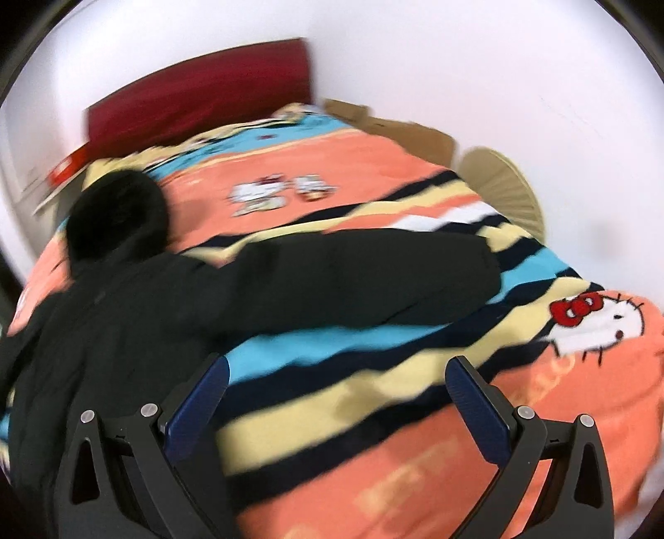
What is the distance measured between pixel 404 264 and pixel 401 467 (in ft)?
0.728

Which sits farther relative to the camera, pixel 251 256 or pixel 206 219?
pixel 206 219

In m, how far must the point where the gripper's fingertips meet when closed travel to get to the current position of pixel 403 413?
0.121

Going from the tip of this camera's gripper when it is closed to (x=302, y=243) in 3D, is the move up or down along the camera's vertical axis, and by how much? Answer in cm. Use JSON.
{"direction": "up", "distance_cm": 8.4}

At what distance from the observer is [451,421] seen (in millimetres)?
184

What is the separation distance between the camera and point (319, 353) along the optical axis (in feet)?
0.812

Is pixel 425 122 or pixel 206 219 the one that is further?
pixel 425 122

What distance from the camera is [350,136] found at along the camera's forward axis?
32.37 inches

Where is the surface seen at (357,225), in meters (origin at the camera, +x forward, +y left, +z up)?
(0.419, -0.033, 0.095)

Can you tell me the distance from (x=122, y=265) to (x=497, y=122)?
792mm

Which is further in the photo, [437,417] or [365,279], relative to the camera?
[365,279]

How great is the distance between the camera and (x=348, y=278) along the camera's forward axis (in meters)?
0.284

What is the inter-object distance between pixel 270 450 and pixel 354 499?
81 millimetres

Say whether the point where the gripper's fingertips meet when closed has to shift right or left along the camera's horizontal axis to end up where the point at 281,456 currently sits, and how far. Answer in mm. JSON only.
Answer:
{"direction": "left", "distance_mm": 48}

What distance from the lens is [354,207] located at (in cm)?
46.6

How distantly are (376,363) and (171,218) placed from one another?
455mm

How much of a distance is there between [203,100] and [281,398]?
154.6cm

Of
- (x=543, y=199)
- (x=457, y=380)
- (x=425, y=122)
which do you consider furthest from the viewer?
(x=425, y=122)

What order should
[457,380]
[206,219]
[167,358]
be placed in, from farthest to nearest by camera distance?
[206,219] > [167,358] > [457,380]

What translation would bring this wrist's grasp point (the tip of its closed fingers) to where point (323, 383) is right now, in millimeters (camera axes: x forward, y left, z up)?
(92, 14, -55)

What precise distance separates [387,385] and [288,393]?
0.297ft

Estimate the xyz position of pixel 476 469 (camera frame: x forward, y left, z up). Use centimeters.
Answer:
(14.2, -11.1, -15.0)

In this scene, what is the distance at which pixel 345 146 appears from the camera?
2.462 ft

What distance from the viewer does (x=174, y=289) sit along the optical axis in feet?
1.015

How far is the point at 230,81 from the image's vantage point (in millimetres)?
1003

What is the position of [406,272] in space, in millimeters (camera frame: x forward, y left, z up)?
(295, -81, 13)

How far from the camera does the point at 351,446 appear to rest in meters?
0.184
